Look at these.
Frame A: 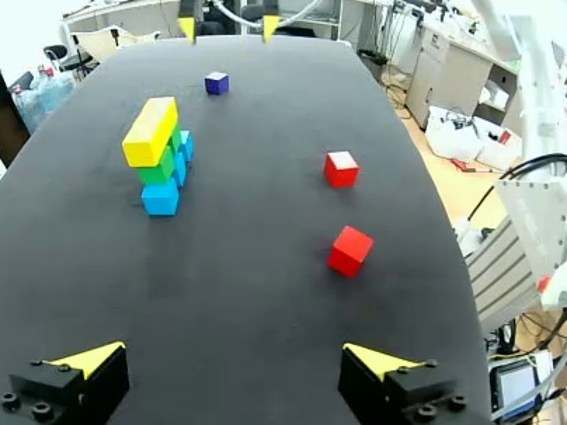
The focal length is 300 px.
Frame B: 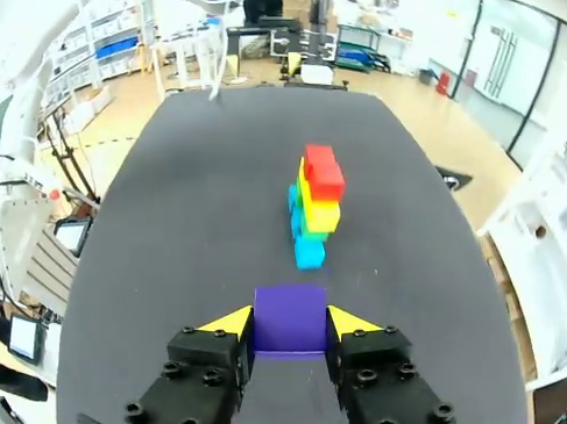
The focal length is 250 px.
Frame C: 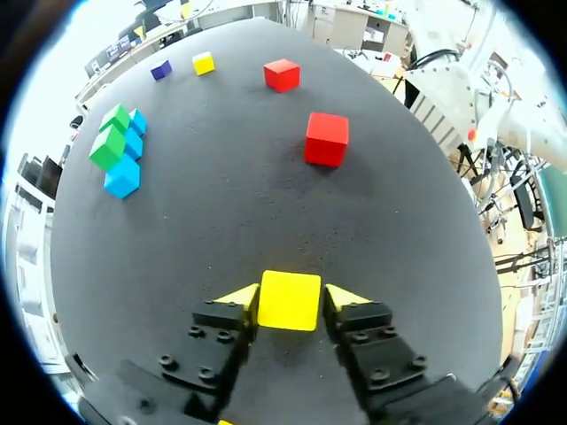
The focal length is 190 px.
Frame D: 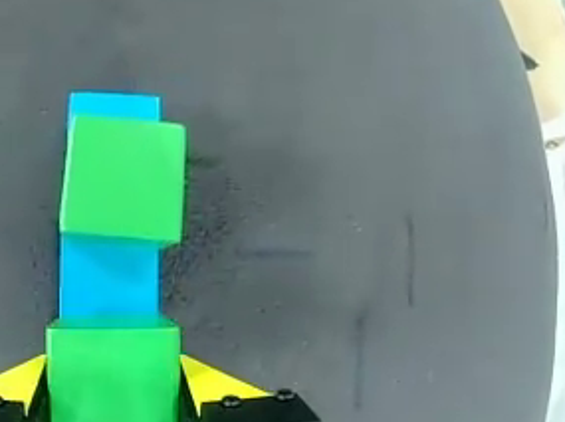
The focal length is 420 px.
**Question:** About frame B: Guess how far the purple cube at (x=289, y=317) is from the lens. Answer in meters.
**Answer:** 0.097 m or so.

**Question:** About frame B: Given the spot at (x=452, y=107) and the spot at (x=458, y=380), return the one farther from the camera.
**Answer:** I think the spot at (x=452, y=107).

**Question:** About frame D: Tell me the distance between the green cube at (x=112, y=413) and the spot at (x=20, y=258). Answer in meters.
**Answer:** Just about 0.077 m.

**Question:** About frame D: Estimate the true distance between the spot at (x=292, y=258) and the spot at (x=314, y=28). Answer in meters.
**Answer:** roughly 0.117 m

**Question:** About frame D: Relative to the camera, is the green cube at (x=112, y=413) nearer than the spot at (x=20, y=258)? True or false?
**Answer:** true

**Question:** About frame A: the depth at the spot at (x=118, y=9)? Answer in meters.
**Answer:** Approximately 1.820 m.

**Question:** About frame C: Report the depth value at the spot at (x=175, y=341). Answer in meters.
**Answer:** That's 0.100 m.

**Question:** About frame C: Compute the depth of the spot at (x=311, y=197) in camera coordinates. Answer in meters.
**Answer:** Close to 0.140 m.

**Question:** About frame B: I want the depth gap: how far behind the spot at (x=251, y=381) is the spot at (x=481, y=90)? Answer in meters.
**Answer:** About 2.371 m further away.

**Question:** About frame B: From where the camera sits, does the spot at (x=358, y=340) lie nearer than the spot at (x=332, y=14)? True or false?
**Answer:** true

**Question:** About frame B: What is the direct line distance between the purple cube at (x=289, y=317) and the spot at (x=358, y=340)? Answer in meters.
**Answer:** Roughly 0.032 m.

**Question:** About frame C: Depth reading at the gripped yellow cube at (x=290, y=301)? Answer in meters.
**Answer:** Estimated at 0.089 m.

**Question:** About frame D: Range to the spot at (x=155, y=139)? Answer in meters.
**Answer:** Close to 0.098 m.

